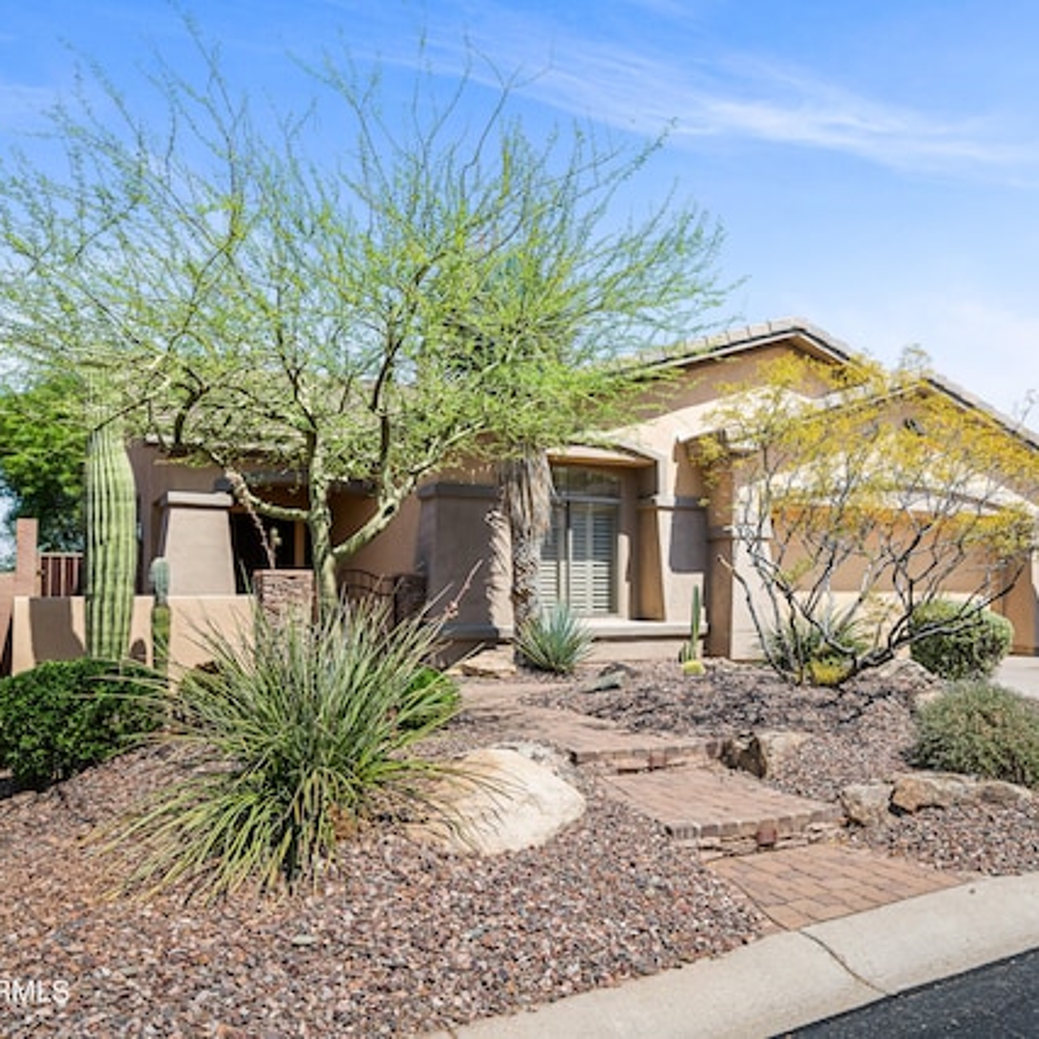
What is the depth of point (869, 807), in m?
6.96
